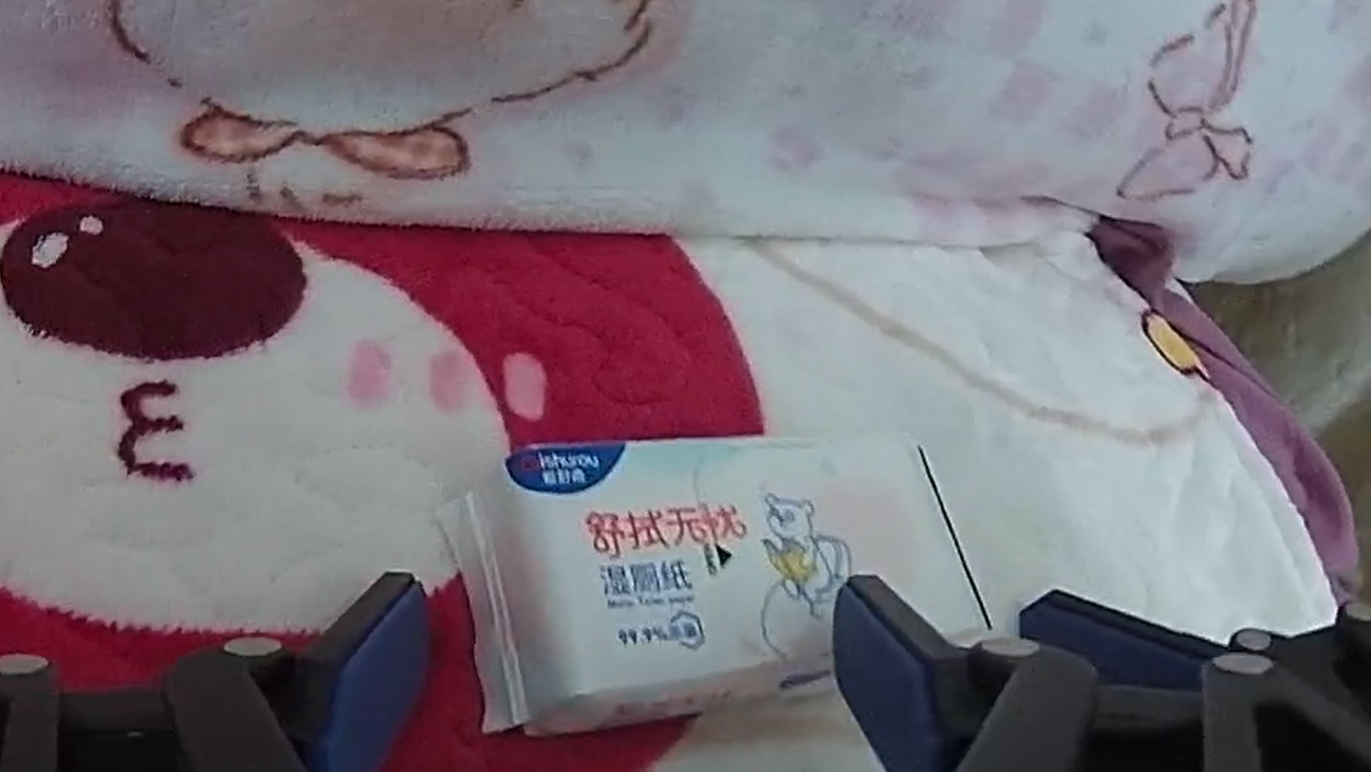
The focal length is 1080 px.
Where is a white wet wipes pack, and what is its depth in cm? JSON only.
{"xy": [641, 578], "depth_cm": 16.0}
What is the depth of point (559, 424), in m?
0.19
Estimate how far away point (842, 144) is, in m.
0.23
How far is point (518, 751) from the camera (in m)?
0.16
